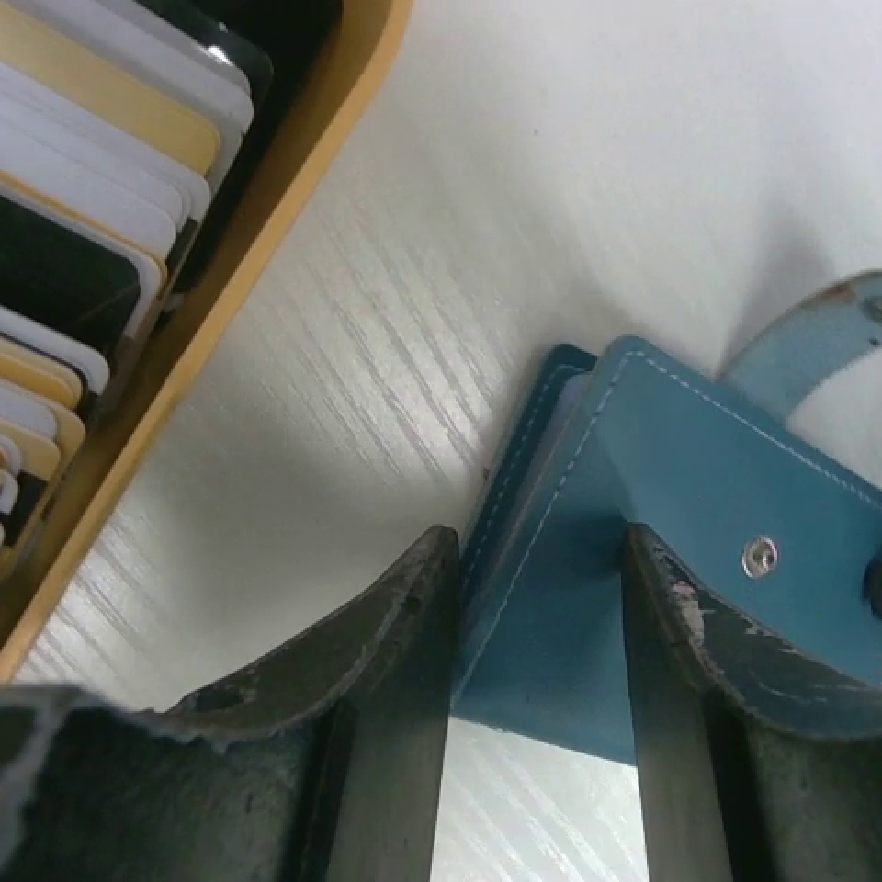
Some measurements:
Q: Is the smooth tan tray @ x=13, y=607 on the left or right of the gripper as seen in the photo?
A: left
